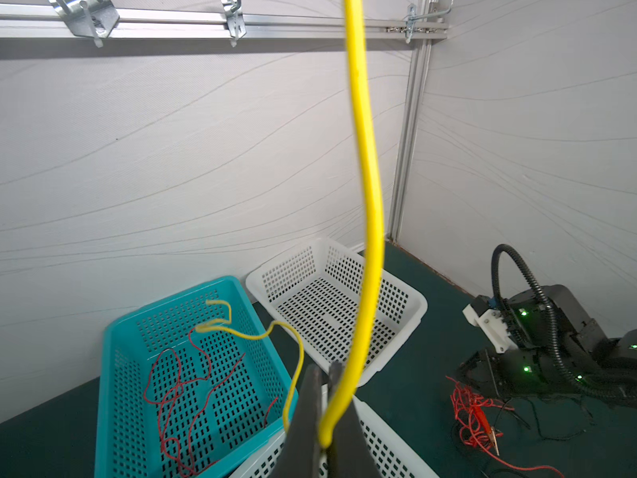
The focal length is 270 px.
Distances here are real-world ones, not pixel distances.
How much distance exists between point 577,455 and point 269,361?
1.732 ft

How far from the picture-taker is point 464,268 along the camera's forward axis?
783 millimetres

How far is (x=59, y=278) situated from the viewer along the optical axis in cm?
46.1

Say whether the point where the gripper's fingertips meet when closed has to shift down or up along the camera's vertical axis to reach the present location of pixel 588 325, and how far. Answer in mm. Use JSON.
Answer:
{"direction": "down", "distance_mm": 52}

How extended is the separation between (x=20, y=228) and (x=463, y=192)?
89.6 cm

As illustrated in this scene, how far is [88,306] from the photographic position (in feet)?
1.668

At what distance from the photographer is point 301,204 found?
2.254 feet

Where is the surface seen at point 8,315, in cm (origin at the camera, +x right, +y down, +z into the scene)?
(-50.6, 11.7, 44.5)

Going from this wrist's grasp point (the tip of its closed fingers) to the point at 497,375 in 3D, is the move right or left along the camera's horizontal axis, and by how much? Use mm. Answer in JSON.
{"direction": "right", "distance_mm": 270}

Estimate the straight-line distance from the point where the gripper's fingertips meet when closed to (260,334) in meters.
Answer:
0.446

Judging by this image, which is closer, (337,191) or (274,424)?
(274,424)

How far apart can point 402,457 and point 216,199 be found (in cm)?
51.0

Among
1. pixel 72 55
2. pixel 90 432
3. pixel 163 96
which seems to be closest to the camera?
pixel 72 55

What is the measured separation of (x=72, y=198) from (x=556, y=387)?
731mm

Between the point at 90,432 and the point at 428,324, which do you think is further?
the point at 428,324

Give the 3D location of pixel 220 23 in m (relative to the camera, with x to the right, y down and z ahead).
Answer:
(-0.146, -0.301, 0.390)

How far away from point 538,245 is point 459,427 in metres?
0.406

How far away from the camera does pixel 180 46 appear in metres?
0.408

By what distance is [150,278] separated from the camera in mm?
551

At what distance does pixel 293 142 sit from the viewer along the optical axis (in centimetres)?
59.4

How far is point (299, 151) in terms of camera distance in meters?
0.612

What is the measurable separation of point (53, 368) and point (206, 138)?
1.654 feet

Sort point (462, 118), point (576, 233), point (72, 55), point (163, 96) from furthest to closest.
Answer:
point (462, 118) > point (576, 233) > point (163, 96) > point (72, 55)

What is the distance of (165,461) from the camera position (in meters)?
0.447

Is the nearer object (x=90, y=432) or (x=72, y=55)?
(x=72, y=55)

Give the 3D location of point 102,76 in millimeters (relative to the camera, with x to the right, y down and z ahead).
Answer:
(-307, -217, 376)

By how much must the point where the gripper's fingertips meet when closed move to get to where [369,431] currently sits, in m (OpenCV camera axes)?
(0.075, 0.215, 0.305)
